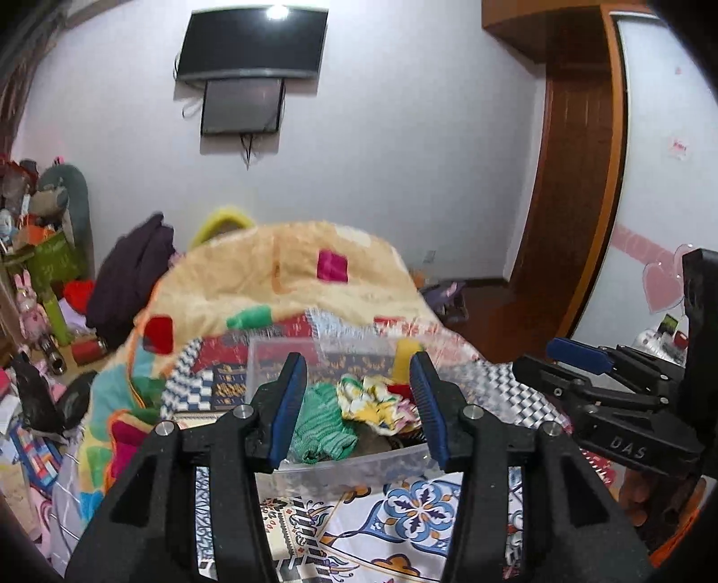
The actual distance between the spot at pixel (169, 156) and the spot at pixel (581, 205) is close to 254.0 cm.
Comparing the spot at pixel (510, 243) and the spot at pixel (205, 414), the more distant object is the spot at pixel (510, 243).
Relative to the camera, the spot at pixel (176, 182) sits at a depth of 112.2 cm.
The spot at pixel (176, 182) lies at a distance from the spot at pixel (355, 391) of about 146.0 cm.
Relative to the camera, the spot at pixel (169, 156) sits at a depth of 104.2 cm.
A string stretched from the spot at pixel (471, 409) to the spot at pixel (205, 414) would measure 29.6 cm.
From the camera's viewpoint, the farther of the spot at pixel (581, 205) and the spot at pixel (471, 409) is the spot at pixel (581, 205).
